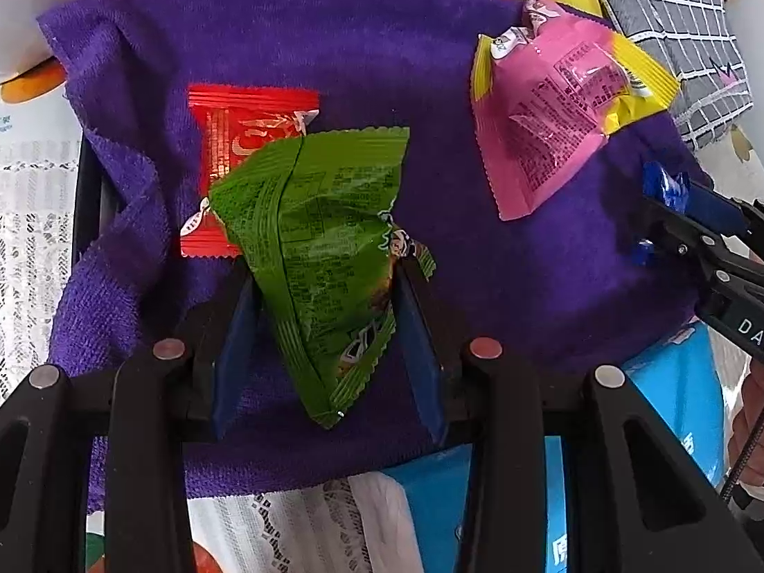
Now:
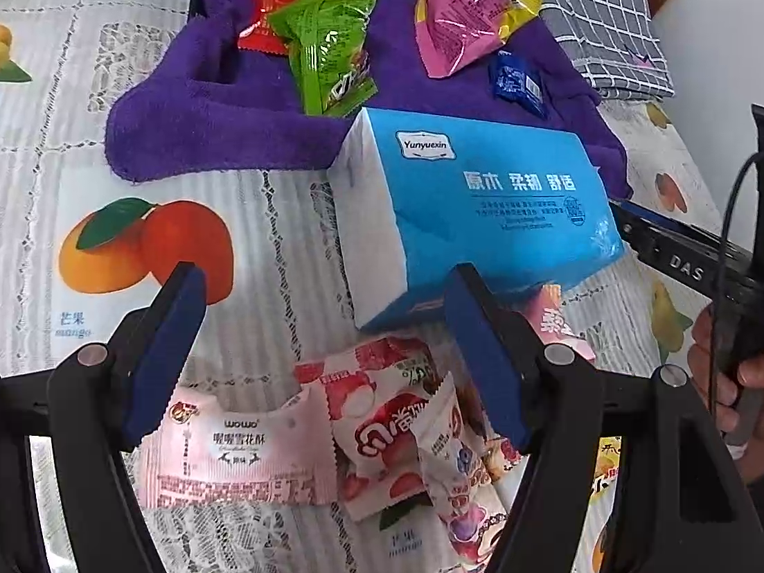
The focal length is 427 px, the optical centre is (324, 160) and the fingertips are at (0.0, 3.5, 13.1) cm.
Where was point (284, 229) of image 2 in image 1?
[292, 554]
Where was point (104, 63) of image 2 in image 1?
out of view
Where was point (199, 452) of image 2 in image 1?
out of view
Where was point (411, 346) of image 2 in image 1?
out of view
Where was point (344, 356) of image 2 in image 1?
out of view
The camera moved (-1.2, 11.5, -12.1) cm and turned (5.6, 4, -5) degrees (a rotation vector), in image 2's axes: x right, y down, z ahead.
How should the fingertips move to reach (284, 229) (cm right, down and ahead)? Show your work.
In image 1: (292, 554)
Lens distortion: too large to triangulate
Depth by eye ≈ 21.0 cm
Right of the camera = (x − centre x) × depth ÷ focal length = (284 − 324) × 21.0 ÷ 427 = -2.0 cm
Down from the camera = (y − centre y) × depth ÷ focal length = (229 − 160) × 21.0 ÷ 427 = 3.4 cm
Offset = (right, down, depth) − fingertips = (-2.0, 3.4, 21.0) − (0.0, 3.5, 13.1) = (-2.0, -0.1, 7.9) cm
Would the fingertips close on that exact spot? no
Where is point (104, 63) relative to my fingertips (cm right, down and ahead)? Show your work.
In image 1: out of view, so can't triangulate
Depth by eye ≈ 23.2 cm
Right of the camera ≈ -13.5 cm
Down from the camera ≈ -5.9 cm
Offset = (right, down, depth) − fingertips = (-13.5, -5.9, 23.2) − (0.0, 3.5, 13.1) = (-13.5, -9.4, 10.1) cm
Would the fingertips close on that exact spot? no
